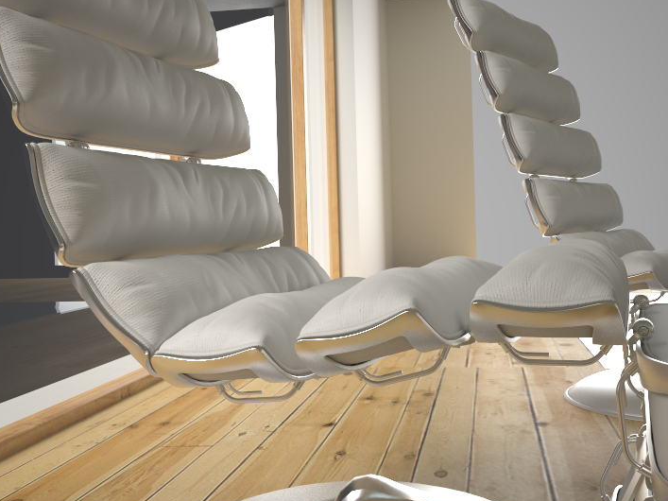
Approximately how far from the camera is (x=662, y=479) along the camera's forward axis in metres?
0.72

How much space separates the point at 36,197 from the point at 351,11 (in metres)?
4.78

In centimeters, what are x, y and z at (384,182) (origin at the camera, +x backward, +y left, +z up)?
(-693, -42, 56)

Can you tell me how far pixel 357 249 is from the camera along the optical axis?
5.44 meters

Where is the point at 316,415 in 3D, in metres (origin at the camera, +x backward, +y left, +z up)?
(-1.89, 0.04, -0.37)

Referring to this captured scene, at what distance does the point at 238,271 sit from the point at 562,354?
5.93 ft

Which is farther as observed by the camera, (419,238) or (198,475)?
(419,238)

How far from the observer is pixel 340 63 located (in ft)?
17.8

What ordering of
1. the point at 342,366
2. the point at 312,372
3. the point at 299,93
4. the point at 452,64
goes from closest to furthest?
1. the point at 342,366
2. the point at 312,372
3. the point at 299,93
4. the point at 452,64

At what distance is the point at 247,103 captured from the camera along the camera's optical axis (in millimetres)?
3411

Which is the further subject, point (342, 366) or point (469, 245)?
point (469, 245)

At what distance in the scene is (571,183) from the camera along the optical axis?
1961 mm

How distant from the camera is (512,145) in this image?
1872 mm

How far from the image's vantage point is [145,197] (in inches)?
37.9

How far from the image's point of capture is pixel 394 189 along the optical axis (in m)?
7.49

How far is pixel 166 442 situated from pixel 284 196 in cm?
244

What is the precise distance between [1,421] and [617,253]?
53.2 inches

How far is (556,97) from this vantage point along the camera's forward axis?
2.14m

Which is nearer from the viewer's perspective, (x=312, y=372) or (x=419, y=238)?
(x=312, y=372)

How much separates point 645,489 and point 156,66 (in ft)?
2.58

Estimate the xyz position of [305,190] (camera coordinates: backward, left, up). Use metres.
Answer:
(-4.45, 0.15, 0.32)

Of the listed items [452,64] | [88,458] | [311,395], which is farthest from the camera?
[452,64]

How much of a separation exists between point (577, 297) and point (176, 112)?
25.7 inches
